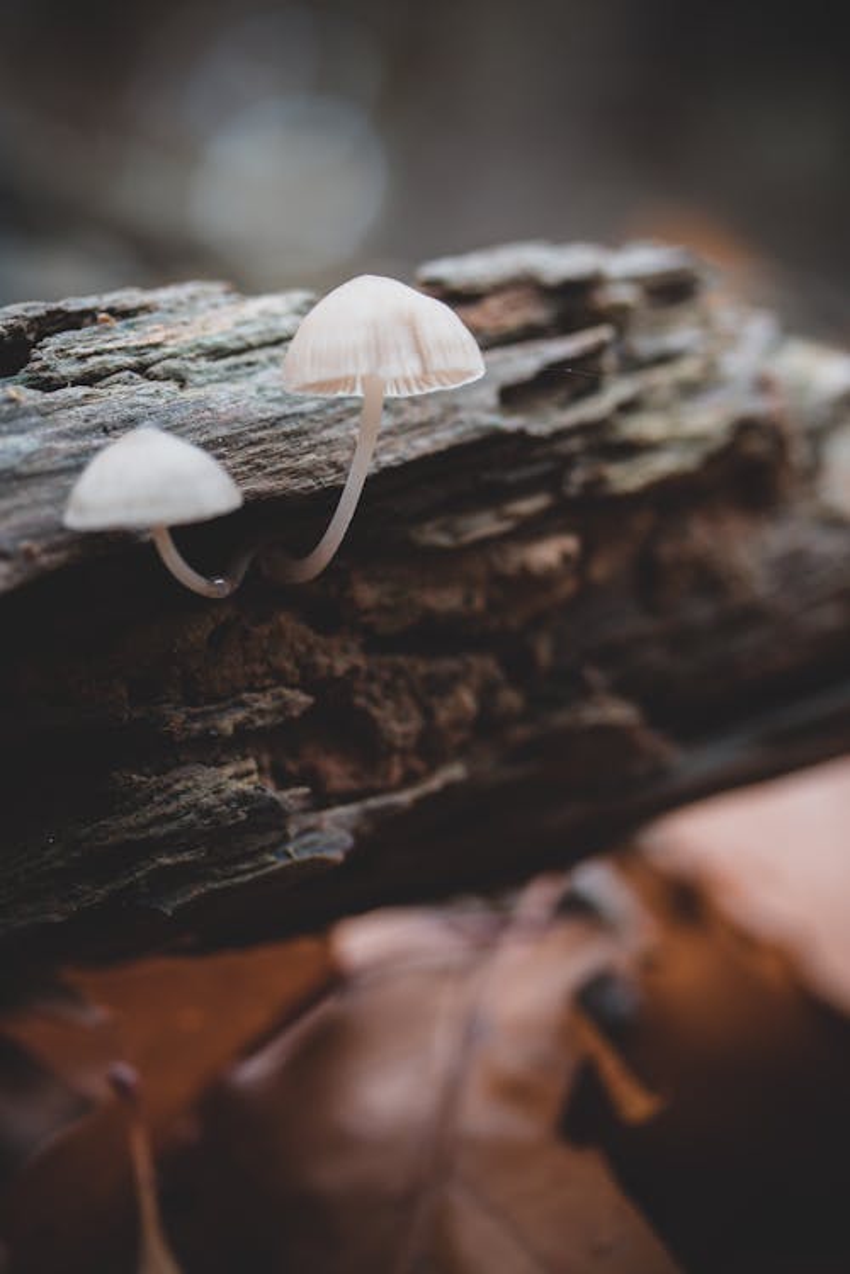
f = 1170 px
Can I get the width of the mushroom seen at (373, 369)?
15 mm
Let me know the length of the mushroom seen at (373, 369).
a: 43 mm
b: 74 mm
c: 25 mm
c
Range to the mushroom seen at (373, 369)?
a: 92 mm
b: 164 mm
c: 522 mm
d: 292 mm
a
